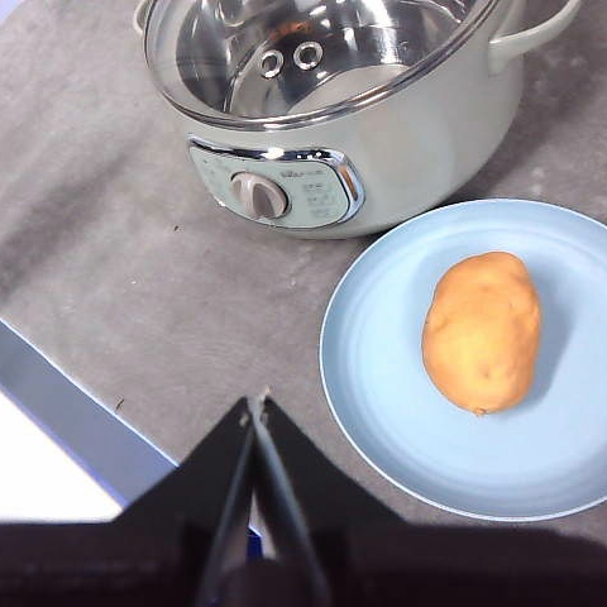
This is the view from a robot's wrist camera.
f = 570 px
Determine the length of the potato at pixel (482,321). I need it in cm. Roughly is fine. Format: JSON
Answer: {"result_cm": 9}
Please tell me the depth of the plate at pixel (546,458) as seen from the camera. I need it in cm. Roughly is fine. Format: JSON
Answer: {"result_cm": 32}
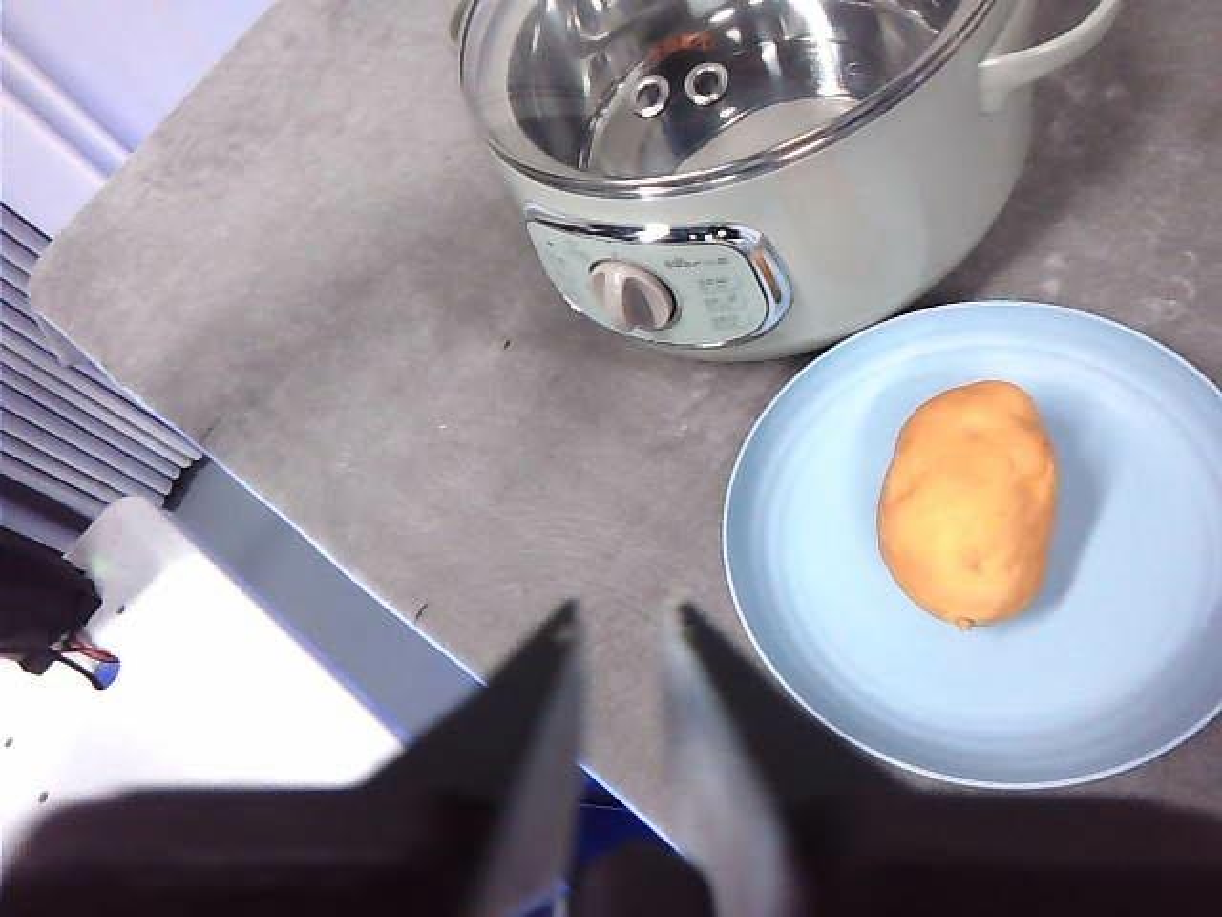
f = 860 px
Please tell me the depth of the knob at pixel (634,295) as seen from the camera. I need it in cm. Roughly is fine. Format: JSON
Answer: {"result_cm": 36}
